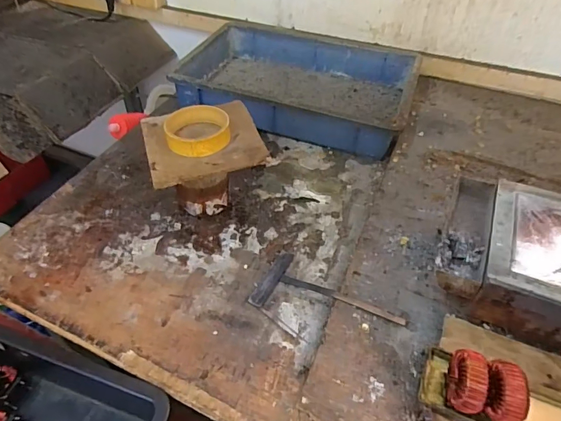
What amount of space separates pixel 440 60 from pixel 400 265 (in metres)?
0.541

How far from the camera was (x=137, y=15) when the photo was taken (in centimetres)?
102.7

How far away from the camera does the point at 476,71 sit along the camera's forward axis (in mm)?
843

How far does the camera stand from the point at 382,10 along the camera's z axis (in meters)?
0.850

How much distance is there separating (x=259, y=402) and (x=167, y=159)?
1.003 ft

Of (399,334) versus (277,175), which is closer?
(399,334)

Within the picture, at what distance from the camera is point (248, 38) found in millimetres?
878

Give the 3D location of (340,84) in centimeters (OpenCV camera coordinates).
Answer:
(12.7, -27.2, 86.8)

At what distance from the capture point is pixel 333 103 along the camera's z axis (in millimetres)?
806

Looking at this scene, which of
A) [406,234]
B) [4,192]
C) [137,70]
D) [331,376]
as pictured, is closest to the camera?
[331,376]

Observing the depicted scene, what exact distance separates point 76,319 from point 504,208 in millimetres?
517

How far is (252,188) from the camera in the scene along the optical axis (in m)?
0.635

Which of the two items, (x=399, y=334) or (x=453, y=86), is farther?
(x=453, y=86)

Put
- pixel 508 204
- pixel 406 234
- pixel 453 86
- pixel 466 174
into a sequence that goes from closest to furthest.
pixel 508 204, pixel 406 234, pixel 466 174, pixel 453 86

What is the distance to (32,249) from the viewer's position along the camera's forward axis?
20.49 inches

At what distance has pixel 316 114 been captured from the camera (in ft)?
2.216

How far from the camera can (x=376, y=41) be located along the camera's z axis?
88.8 cm

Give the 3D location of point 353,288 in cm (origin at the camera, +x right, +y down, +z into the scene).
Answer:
(8.7, 9.5, 49.1)

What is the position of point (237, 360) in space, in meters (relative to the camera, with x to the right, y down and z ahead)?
(-0.049, 0.167, 0.440)

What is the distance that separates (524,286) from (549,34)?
2.040ft

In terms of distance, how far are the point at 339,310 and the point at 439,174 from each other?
0.302m

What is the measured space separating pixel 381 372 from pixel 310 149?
406 millimetres

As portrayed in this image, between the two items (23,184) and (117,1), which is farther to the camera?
(23,184)
